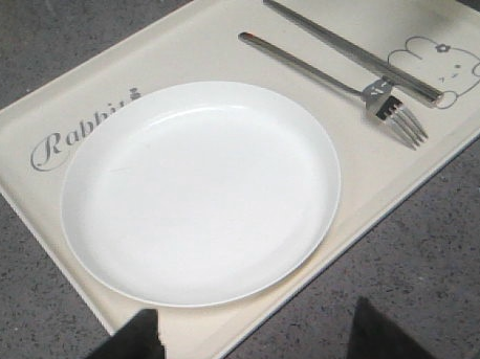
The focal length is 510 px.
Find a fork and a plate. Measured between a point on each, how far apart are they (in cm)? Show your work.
Fork: at (392, 112), depth: about 36.6 cm
Plate: at (201, 193), depth: about 35.4 cm
Offset in the image plane: about 14.6 cm
Depth offset = 36.6 - 35.4 = 1.2 cm
Distance = sqrt(offset in the image plane^2 + depth offset^2) = sqrt(14.6^2 + 1.2^2) = 14.6 cm
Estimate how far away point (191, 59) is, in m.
0.43
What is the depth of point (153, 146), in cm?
37.9
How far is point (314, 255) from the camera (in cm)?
32.2
